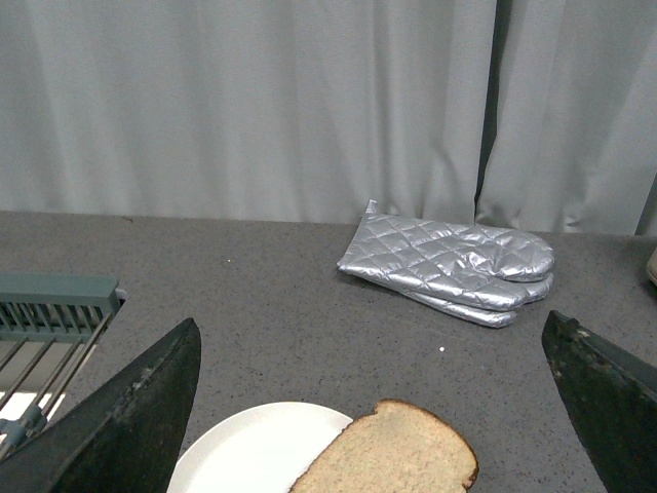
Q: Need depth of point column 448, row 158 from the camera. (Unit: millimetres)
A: approximately 575 mm
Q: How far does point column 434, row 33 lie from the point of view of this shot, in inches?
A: approximately 19.7 in
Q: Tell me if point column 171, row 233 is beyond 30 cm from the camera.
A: yes
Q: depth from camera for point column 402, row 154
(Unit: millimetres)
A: approximately 585 mm
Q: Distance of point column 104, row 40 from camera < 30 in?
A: yes
